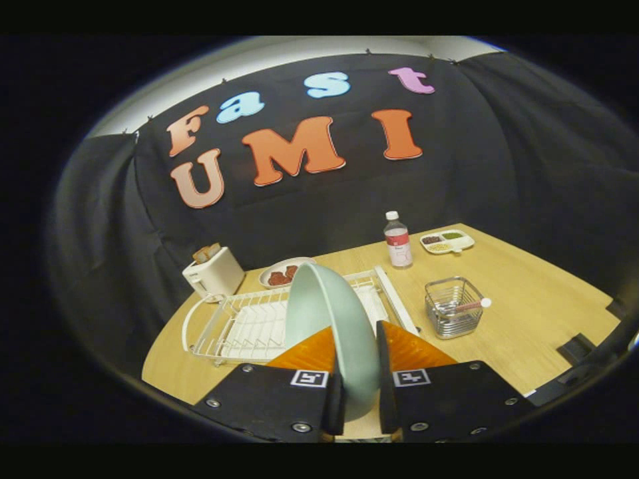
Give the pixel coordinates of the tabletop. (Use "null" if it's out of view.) <523, 313>
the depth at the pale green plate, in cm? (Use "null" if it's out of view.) The pale green plate lies at roughly 10.3 cm from the camera.
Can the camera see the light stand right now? No
